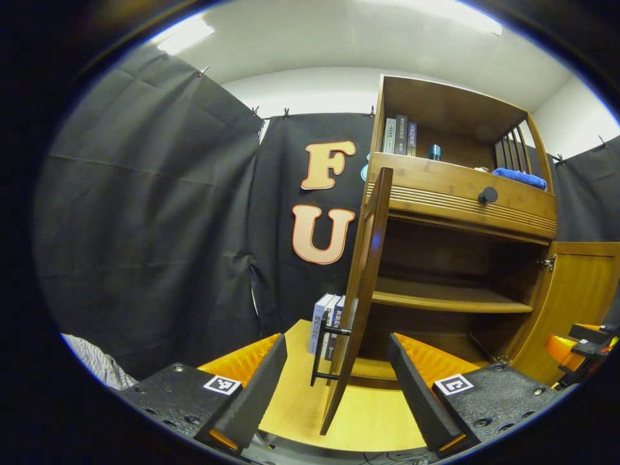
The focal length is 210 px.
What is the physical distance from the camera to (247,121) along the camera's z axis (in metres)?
0.947

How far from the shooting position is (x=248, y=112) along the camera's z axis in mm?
932

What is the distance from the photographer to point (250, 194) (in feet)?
3.432

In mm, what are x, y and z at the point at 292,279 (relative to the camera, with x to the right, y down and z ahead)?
(-93, 277, 1039)

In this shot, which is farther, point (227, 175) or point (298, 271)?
point (298, 271)

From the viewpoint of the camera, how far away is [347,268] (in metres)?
0.936

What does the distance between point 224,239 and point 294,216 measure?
367 millimetres

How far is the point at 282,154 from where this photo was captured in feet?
3.533

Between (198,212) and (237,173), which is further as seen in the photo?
(237,173)

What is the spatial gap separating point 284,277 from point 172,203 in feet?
2.245

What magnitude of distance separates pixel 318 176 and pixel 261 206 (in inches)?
13.28

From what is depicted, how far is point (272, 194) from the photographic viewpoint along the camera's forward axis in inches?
41.65

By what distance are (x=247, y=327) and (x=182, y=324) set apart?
1.290 ft

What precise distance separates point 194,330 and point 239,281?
1.186ft

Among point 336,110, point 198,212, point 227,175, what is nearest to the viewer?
point 198,212

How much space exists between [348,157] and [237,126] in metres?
0.604

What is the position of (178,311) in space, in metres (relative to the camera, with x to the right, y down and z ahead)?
(-0.531, 0.340, 0.636)

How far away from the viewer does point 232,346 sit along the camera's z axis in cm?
86.0

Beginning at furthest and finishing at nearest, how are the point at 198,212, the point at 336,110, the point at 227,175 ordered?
the point at 336,110, the point at 227,175, the point at 198,212

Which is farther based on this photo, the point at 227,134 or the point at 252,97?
the point at 252,97

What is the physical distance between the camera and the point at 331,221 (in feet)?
3.159

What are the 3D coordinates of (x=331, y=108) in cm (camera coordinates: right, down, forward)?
(9.9, -84.8, 102.8)

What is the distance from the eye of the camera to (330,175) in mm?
977
